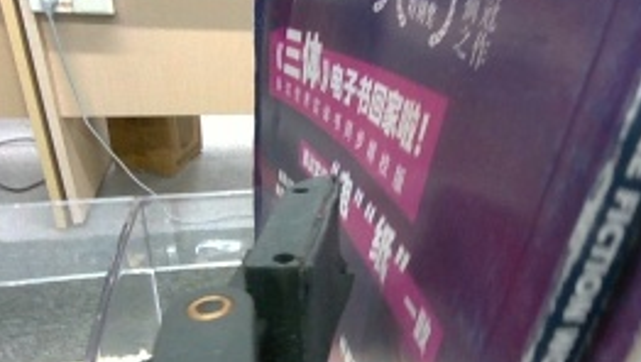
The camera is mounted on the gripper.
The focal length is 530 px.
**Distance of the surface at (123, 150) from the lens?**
It's about 1.782 m away.

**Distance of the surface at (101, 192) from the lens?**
It's about 1.744 m away.

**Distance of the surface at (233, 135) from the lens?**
It's about 2.133 m away.

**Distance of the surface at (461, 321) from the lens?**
It's about 0.064 m away.

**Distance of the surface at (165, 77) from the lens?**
It's about 1.400 m away.

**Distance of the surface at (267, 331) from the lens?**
It's about 0.080 m away.

